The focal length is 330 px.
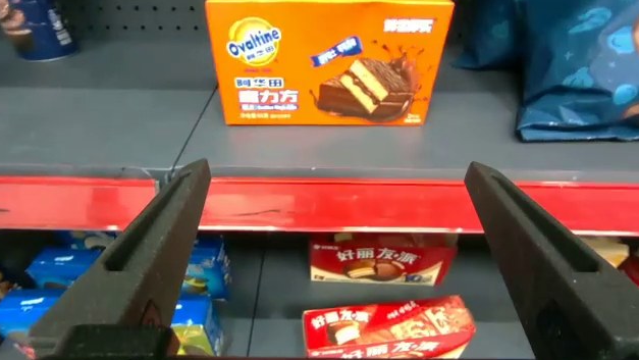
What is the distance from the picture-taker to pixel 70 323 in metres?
0.06

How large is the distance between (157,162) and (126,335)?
8.56 inches

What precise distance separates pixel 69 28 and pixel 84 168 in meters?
0.28

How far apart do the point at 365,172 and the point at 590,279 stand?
0.19 metres

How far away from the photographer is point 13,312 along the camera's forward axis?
45.0 cm

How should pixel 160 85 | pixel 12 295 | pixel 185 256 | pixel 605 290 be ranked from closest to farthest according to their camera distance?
pixel 605 290 < pixel 185 256 < pixel 160 85 < pixel 12 295

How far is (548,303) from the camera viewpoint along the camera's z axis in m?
0.08

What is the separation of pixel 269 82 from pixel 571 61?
24.8 centimetres

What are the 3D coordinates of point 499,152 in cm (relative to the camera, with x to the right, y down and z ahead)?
(15.0, -2.3, 27.7)

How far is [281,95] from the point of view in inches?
11.14

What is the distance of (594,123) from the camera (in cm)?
27.6

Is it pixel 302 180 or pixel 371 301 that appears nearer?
pixel 302 180

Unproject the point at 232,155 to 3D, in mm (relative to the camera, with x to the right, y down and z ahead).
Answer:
(-68, -19, 264)

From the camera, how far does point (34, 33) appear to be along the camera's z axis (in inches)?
14.91

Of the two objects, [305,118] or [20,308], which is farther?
[20,308]

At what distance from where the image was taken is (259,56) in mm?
259

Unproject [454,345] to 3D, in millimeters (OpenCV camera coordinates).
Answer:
(196, 241, 486)

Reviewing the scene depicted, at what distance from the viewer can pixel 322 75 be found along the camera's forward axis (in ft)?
0.90

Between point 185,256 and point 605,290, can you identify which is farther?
point 185,256

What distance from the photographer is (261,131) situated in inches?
11.60

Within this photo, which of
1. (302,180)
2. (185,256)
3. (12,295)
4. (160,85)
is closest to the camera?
(185,256)

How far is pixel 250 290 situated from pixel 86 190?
0.44 meters

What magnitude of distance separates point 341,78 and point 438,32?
83 mm
